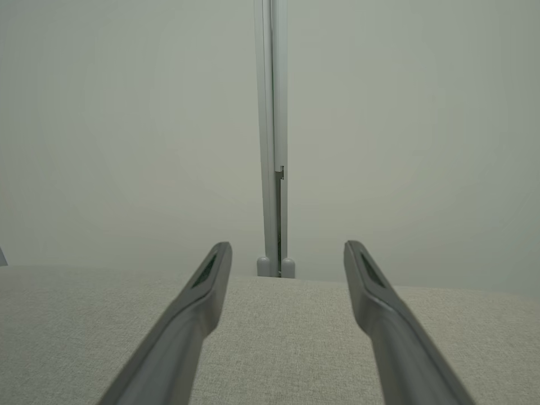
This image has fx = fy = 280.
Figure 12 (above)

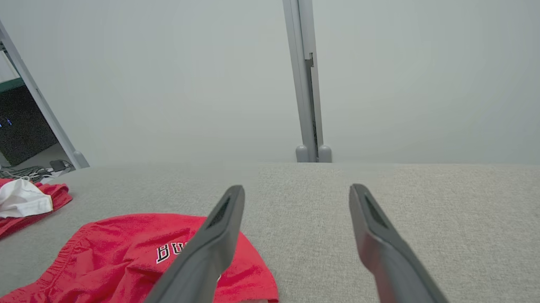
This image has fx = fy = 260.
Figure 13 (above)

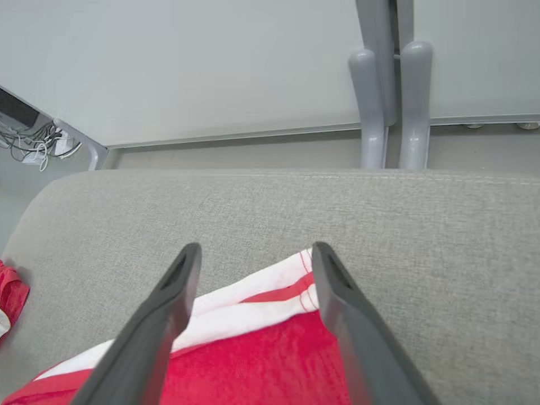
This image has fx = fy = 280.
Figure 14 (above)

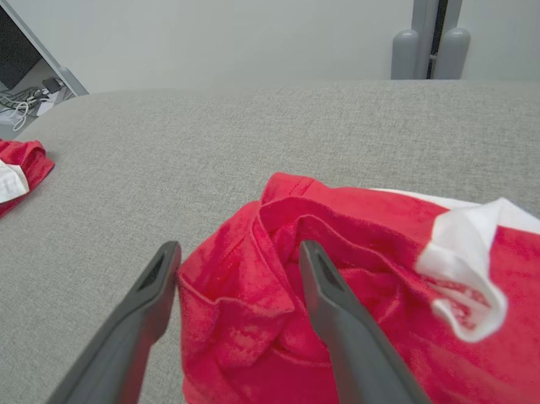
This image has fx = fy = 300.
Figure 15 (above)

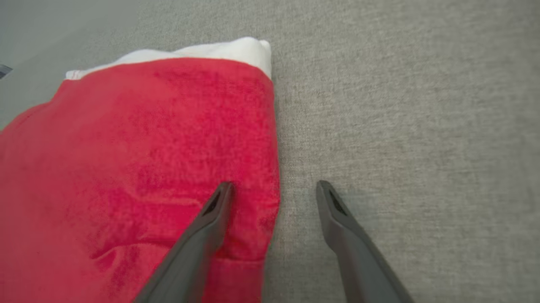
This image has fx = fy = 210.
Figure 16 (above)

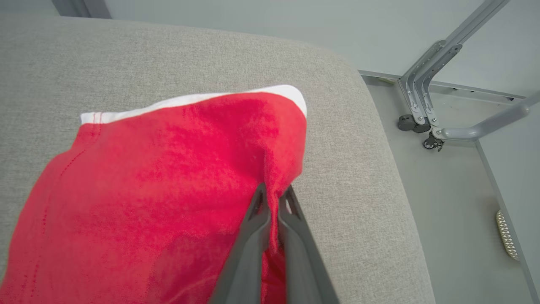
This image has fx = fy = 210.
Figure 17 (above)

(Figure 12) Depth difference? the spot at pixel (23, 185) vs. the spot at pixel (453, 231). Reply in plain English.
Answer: The difference in camera distance, the spot at pixel (23, 185) minus the spot at pixel (453, 231), is 20.4 centimeters.
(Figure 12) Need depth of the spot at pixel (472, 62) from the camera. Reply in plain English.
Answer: The estimated depth of the spot at pixel (472, 62) from the camera is 57.9 centimeters.
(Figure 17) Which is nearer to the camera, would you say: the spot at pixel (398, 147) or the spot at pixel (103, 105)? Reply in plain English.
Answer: From the camera's viewpoint, the closer of the spot at pixel (398, 147) and the spot at pixel (103, 105) is the spot at pixel (103, 105).
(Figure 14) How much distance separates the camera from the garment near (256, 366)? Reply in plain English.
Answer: The garment near (256, 366) sits 16.3 centimeters from the camera.
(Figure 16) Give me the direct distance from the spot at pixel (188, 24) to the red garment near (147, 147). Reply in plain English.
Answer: From the spot at pixel (188, 24) to the red garment near (147, 147) it is 10.7 centimeters.
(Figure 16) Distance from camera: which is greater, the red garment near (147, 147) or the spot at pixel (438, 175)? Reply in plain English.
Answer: When the red garment near (147, 147) and the spot at pixel (438, 175) are compared by camera distance, the farther is the red garment near (147, 147).
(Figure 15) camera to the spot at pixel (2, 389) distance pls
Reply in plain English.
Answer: In camera coordinates, the spot at pixel (2, 389) has a depth of 17.6 centimeters.
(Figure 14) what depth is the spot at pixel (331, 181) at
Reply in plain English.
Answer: From the lens, the spot at pixel (331, 181) is about 22.0 centimeters away.
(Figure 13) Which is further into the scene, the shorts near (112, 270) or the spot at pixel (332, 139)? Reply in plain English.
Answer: Between the spot at pixel (332, 139) and the shorts near (112, 270), the one that lies farther from the camera is the spot at pixel (332, 139).
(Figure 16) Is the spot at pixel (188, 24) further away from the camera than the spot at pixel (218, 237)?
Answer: yes
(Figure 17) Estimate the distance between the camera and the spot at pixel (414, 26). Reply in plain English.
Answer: The photo places the spot at pixel (414, 26) at a depth of 57.1 centimeters.
